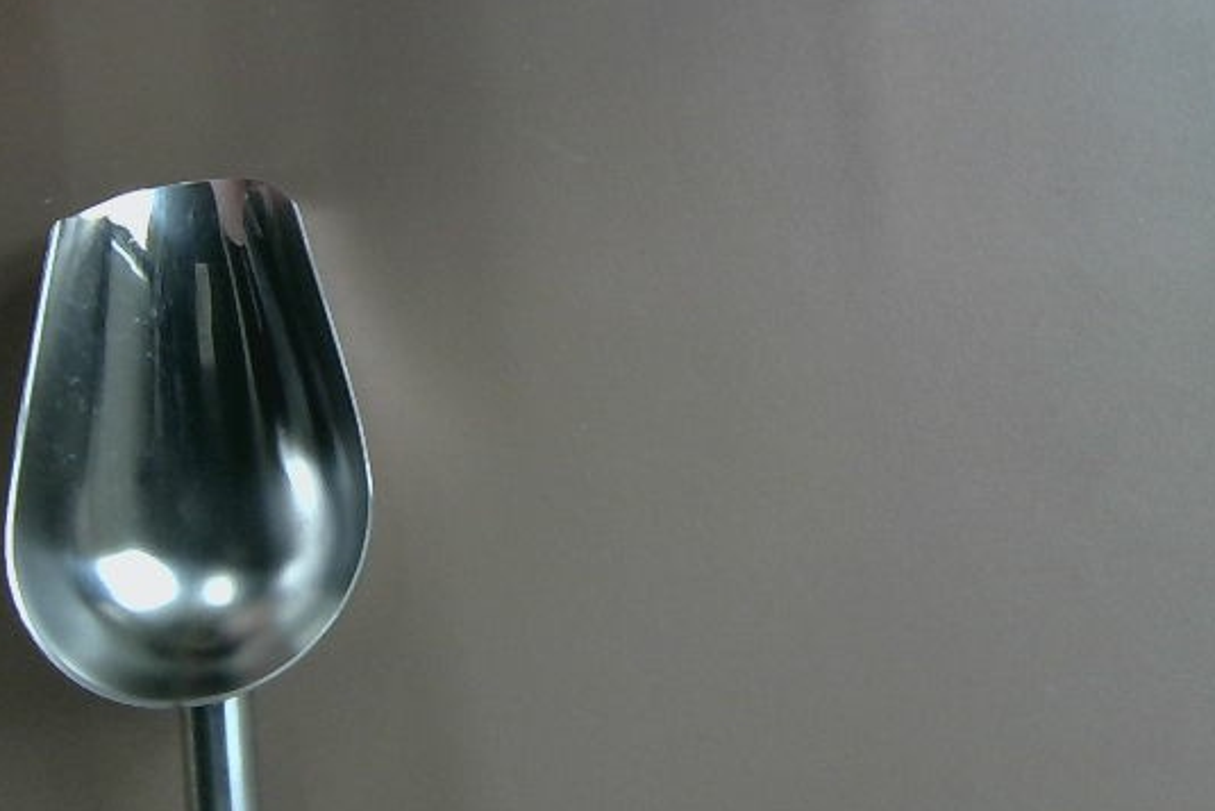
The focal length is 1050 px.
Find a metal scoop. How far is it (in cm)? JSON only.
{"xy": [194, 485], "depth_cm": 30.2}
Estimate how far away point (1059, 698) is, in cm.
34.4
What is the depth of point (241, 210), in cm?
31.4
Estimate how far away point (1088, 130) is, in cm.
34.8
